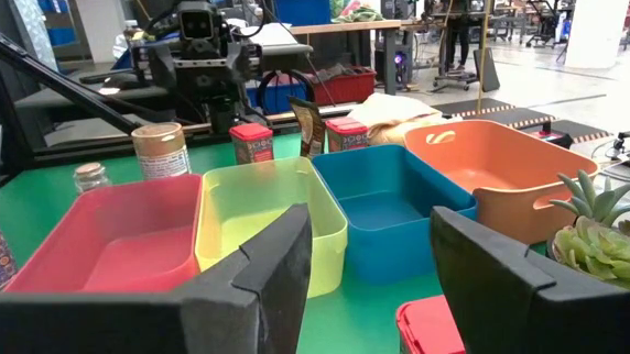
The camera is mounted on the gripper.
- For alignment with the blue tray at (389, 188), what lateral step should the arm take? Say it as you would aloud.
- Sixty millimetres to the right
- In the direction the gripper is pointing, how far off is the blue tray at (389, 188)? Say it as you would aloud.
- Three hundred fifty-two millimetres
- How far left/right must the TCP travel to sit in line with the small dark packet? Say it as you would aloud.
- Fifty-eight millimetres to the left
